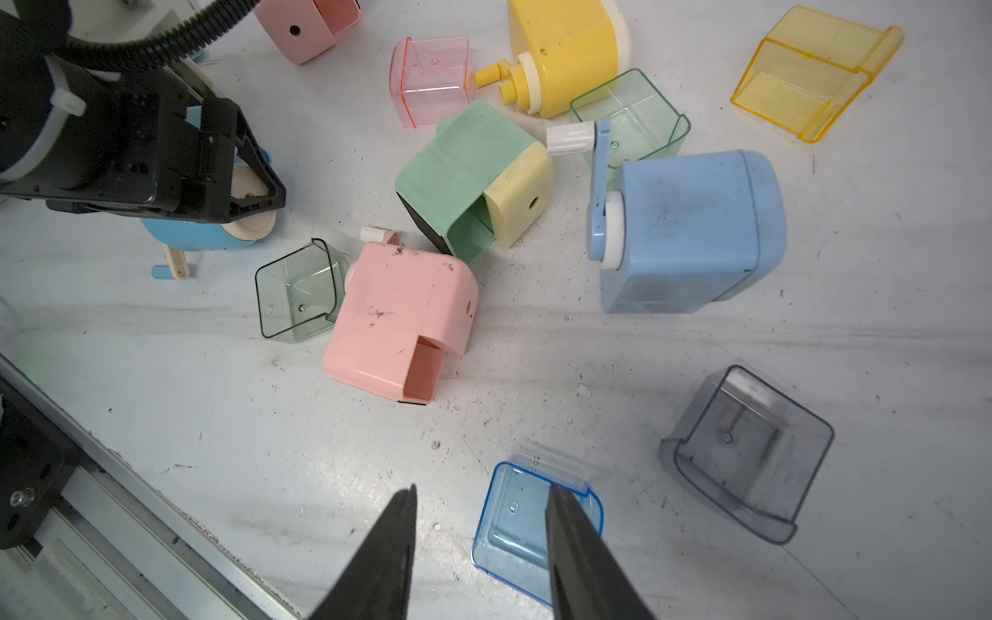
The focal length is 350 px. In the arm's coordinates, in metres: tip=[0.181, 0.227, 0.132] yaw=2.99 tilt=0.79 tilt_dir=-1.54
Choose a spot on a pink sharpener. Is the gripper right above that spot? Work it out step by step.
Pink sharpener: pixel (411, 293)
Going straight down, the gripper lands at: (517, 467)
Gap right in the picture: about -0.051 m
Gap up in the picture: about 0.082 m
Picture right, in the arm's axes = (cos(yaw), sin(yaw)) = (cos(2.99), sin(2.99)) = (-0.989, 0.151)
Picture up, in the arm's axes = (-sin(yaw), cos(yaw)) = (-0.151, -0.989)
Move = gap right * picture right + gap up * picture up = -0.051 * (-0.989, 0.151) + 0.082 * (-0.151, -0.989) = (0.038, -0.089) m
Target = tip + move = (0.181, 0.227) + (0.038, -0.089) = (0.219, 0.138) m
Length of the move = sqrt(0.038^2 + (-0.089)^2) = 0.097 m
Lined up (within 0.02 m)? 0.097 >= 0.02, so no
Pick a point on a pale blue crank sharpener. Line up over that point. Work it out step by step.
Pale blue crank sharpener: pixel (687, 231)
Going straight down, the gripper lands at: (517, 467)
Gap right in the picture: about 0.079 m
Gap up in the picture: about 0.094 m
Picture right, in the arm's axes = (cos(yaw), sin(yaw)) = (cos(2.99), sin(2.99)) = (-0.989, 0.151)
Picture up, in the arm's axes = (-sin(yaw), cos(yaw)) = (-0.151, -0.989)
Move = gap right * picture right + gap up * picture up = 0.079 * (-0.989, 0.151) + 0.094 * (-0.151, -0.989) = (-0.092, -0.081) m
Target = tip + move = (0.181, 0.227) + (-0.092, -0.081) = (0.089, 0.146) m
Length of the move = sqrt((-0.092)^2 + (-0.081)^2) = 0.123 m
Lined up before moving (within 0.02 m)? 0.123 >= 0.02, so no
